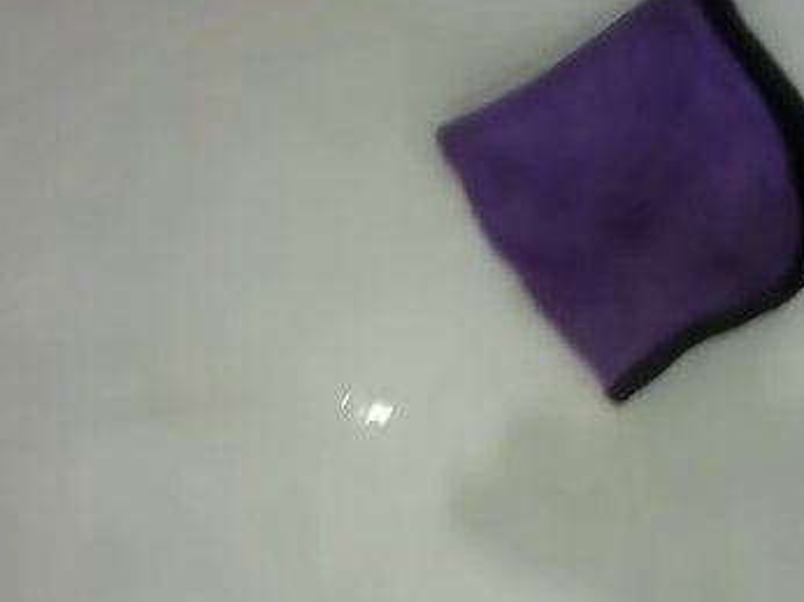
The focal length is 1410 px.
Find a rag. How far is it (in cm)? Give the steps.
Location: (637, 189)
Endpoints: (607, 28), (780, 303)
Span in pixels = √((780 − 607)² + (303 − 28)²) = 325 px
True span ≈ 11.4 cm
Distance from the camera = focal length × true span ÷ span in pixels = 1410 × 11.4 ÷ 325 = 49.5 cm
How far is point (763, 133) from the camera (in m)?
0.497
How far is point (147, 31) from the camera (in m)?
0.499
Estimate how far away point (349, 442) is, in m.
0.511
